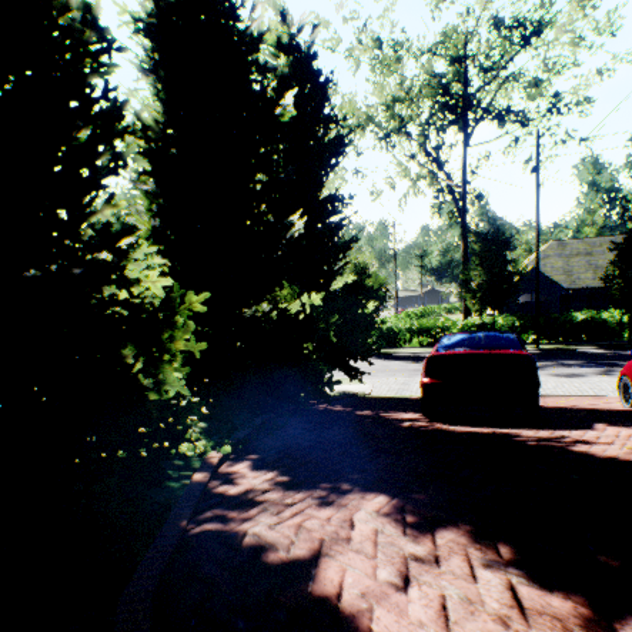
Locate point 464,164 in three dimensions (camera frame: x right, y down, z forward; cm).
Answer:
(984, -979, 3117)

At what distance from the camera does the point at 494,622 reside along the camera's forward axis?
217cm

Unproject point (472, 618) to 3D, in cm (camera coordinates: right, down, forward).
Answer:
(82, 158, 221)

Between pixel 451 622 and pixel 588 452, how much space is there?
3.53m

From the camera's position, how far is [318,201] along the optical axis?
14499 millimetres

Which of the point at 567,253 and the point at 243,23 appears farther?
the point at 567,253

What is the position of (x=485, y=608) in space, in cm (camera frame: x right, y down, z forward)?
(91, 158, 228)

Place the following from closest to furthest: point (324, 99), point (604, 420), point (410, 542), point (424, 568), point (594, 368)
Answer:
1. point (424, 568)
2. point (410, 542)
3. point (604, 420)
4. point (324, 99)
5. point (594, 368)

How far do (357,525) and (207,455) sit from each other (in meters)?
3.20

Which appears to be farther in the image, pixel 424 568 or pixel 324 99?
pixel 324 99

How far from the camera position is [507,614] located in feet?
7.29

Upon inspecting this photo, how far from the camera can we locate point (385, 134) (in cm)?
3036

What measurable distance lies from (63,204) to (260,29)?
6674 millimetres

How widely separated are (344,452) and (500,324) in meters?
26.3

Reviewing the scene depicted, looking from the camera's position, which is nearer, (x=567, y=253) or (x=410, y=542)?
(x=410, y=542)

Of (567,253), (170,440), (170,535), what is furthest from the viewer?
(567,253)

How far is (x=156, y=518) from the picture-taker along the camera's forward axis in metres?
3.70

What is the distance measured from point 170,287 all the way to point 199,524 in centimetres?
658

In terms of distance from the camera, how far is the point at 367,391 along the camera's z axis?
16513 mm

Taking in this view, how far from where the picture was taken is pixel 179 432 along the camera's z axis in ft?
17.6

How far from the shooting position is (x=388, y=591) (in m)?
2.48

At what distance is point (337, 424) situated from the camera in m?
7.73

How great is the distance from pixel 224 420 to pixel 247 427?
52cm
